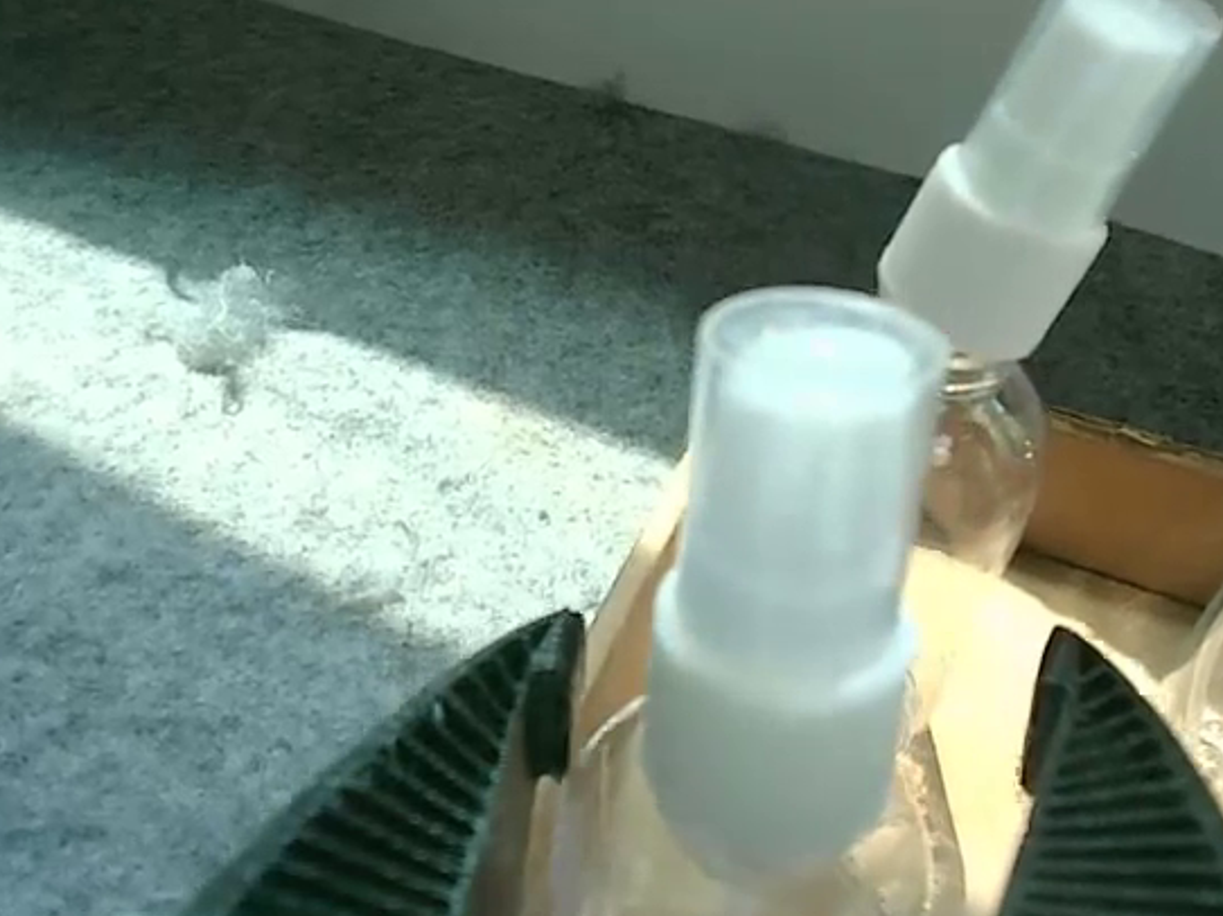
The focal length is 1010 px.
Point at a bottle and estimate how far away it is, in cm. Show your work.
Location: (1000, 233)
Opposite edges: (910, 209), (1082, 277)
Apparent size = √((1082 - 910)² + (277 - 209)²) = 185 px
Physical size ≈ 2.2 cm
Distance from the camera = focal length · physical size / apparent size = 1010 · 2.2 / 185 = 12.0 cm
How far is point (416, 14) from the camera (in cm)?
38.7
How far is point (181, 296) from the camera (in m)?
0.292
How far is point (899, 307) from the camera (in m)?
0.123
